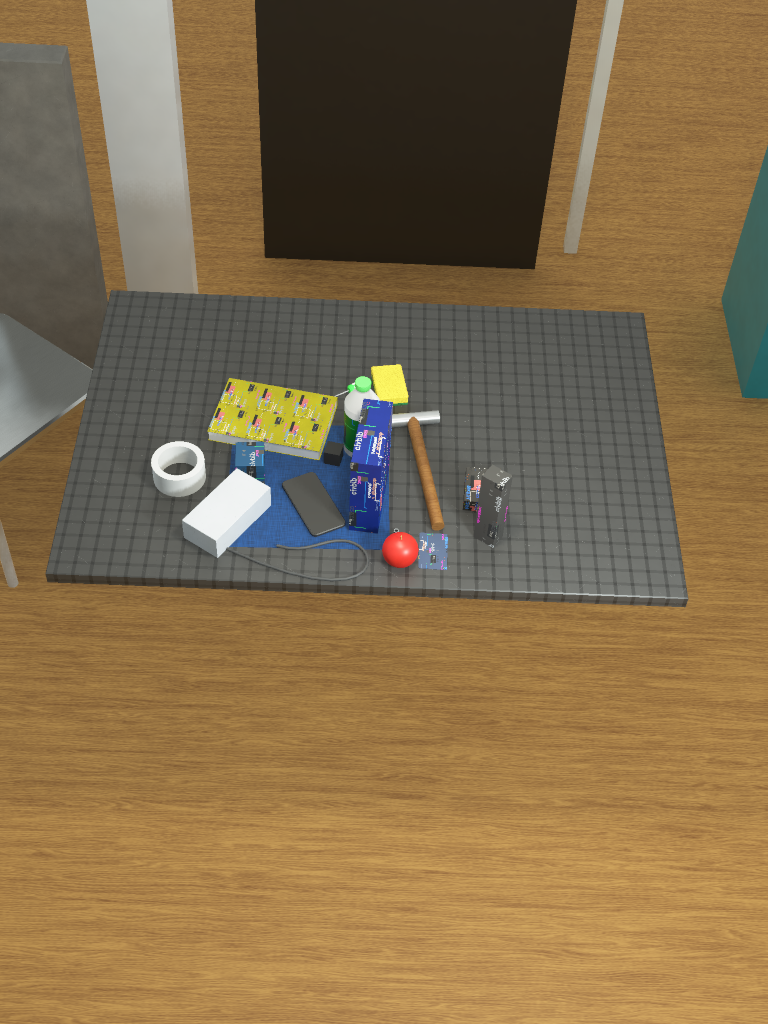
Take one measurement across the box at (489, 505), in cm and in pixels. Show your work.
True size ≈ 5.3 cm
Edge pixels: (478, 503), (506, 508)
Size in pixels = √((506 − 478)² + (508 − 503)²) = 28 px
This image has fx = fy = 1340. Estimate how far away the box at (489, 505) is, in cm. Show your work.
Depth = focal length × true size / size in pixels = 1340 × 5.3 / 28 = 253.6 cm
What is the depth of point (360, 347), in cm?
287.3
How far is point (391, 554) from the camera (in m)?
2.45
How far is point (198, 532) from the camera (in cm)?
247.0
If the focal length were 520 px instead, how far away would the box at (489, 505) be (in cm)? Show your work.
Depth = focal length × true size / size in pixels = 520 × 5.3 / 28 = 98.4 cm
